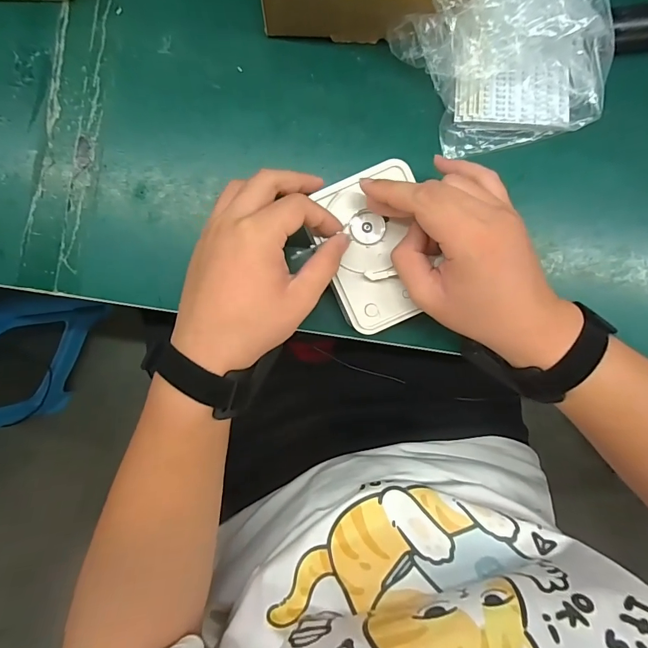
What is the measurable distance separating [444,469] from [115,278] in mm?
360

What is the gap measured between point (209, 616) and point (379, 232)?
1.281ft

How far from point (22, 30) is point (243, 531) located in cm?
51.8

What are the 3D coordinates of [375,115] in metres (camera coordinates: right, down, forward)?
(0.047, -0.196, 0.356)

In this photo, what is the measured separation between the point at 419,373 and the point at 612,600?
0.269 meters

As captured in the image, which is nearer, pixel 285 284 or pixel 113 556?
pixel 285 284

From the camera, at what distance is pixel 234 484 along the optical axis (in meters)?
0.439

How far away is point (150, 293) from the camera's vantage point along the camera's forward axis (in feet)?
1.208

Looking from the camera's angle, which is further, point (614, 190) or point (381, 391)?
point (381, 391)

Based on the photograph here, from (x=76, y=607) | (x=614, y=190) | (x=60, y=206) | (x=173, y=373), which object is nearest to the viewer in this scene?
(x=173, y=373)

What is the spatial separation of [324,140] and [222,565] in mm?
427

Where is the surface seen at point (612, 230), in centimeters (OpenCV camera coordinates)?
(27.0, -9.3, 38.6)

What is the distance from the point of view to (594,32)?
320 mm

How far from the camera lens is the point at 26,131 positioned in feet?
1.086

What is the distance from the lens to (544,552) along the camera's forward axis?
0.329 meters

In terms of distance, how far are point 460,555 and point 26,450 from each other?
142.5 centimetres

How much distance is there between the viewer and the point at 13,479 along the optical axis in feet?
4.172

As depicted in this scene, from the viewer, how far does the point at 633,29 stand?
1.091 feet

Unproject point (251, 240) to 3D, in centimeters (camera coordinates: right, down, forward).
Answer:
(-4.8, -5.6, 25.2)

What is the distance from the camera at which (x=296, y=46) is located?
341 mm

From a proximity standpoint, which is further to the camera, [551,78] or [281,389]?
[281,389]

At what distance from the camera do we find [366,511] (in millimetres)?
365

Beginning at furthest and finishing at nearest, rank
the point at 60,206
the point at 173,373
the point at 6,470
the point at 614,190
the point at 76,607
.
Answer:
1. the point at 6,470
2. the point at 614,190
3. the point at 60,206
4. the point at 76,607
5. the point at 173,373
